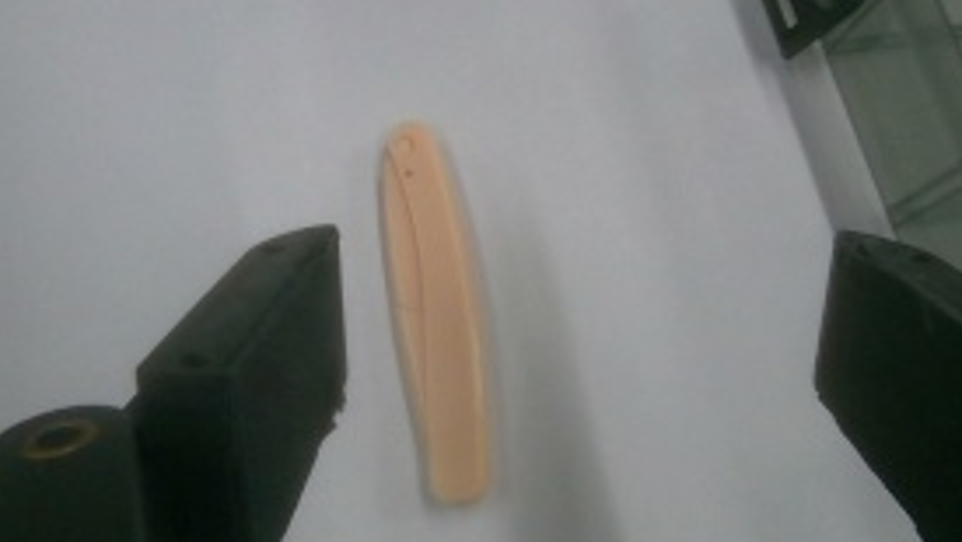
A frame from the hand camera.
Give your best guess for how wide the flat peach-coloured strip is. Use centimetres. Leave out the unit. 1.8
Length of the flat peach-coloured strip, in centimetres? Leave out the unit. 8.2
